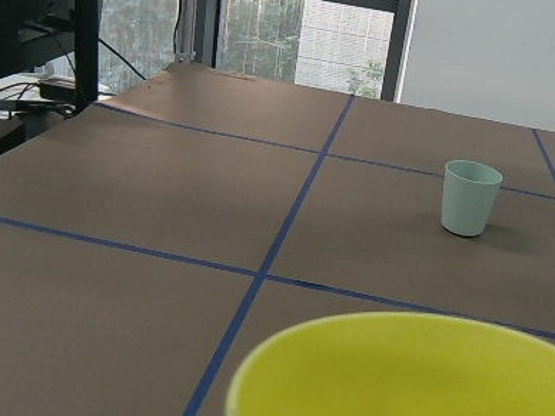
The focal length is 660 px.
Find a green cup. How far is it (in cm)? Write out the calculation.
Location: (471, 182)
Endpoints: (444, 190), (493, 207)
Apparent size = √((493 − 444)² + (207 − 190)²) = 52 px
Actual size ≈ 6.7 cm
Distance from the camera = focal length × actual size / apparent size = 660 × 6.7 / 52 = 85.0 cm
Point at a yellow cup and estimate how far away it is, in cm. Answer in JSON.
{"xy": [366, 392], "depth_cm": 14.3}
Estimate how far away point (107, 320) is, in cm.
59.5
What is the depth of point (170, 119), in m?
1.11
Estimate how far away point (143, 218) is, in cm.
78.3
